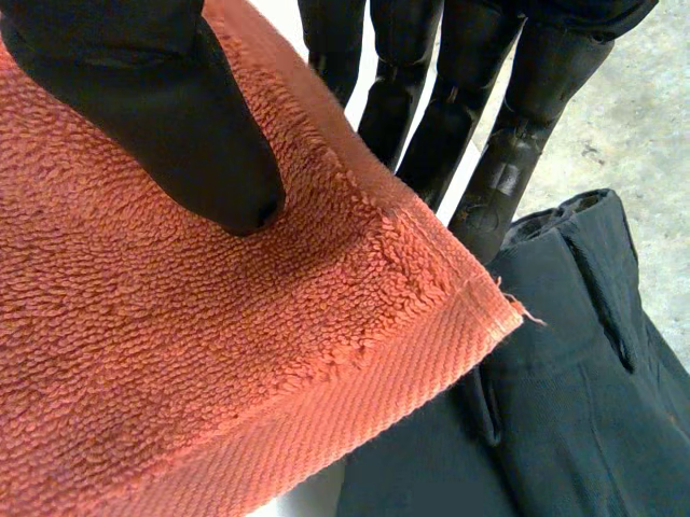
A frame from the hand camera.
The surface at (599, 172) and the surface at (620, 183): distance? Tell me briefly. The surface at (620, 183) lies at a distance from the surface at (599, 172) of about 2.4 centimeters.
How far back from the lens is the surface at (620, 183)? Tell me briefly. The surface at (620, 183) lies at roughly 47.0 centimeters from the camera.
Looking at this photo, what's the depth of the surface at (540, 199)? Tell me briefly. From the lens, the surface at (540, 199) is about 51.9 centimeters away.
